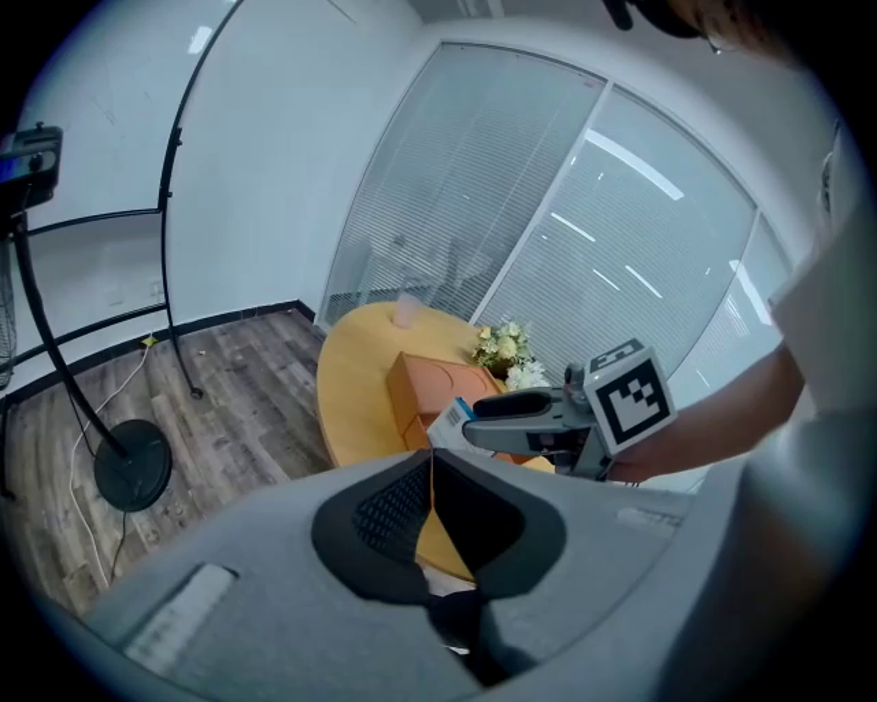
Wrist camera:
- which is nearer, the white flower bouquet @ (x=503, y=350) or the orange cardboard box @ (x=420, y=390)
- The orange cardboard box
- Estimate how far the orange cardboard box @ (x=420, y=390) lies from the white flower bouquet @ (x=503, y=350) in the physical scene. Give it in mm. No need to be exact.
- 351 mm
